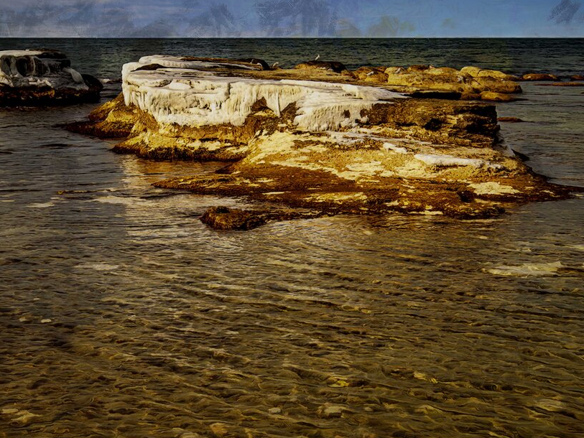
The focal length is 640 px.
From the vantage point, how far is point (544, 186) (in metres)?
7.22

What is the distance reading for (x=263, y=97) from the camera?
9.17m

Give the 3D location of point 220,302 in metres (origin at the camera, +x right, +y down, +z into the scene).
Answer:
(-0.45, 0.53, 4.07)

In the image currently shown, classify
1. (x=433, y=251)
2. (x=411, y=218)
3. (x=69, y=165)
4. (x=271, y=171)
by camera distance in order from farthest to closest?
(x=69, y=165) → (x=271, y=171) → (x=411, y=218) → (x=433, y=251)

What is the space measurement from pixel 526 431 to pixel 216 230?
3516 mm

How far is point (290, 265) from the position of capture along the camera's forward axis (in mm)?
4761

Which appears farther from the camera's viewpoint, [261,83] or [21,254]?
[261,83]

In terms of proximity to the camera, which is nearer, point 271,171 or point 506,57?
point 271,171

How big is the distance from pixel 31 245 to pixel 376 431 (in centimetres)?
366

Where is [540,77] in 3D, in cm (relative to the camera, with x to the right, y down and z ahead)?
(1328, -759, 3413)

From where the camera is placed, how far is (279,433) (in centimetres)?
272

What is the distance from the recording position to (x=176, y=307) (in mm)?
4000

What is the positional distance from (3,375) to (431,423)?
206cm

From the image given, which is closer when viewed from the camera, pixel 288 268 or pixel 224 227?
pixel 288 268

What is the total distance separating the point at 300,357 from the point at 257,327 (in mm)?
429

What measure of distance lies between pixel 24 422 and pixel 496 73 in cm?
2927

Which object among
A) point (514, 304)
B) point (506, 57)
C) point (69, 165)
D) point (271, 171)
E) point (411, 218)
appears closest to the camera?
point (514, 304)

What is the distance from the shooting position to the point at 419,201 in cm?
646

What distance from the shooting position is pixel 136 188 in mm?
7699

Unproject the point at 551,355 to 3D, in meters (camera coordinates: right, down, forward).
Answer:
(1.35, 0.71, 3.36)

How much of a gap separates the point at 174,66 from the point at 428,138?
6496mm

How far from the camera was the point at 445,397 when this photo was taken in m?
2.97

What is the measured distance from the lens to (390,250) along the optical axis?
507 centimetres
